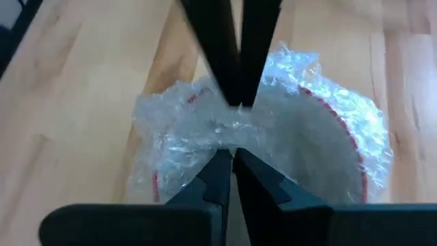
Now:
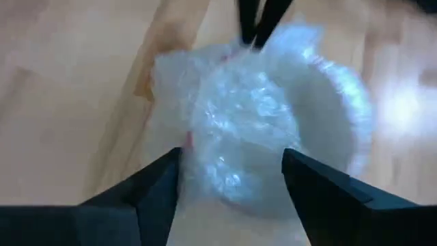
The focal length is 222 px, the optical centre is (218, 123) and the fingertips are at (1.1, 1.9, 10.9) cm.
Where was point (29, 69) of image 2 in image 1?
[45, 134]
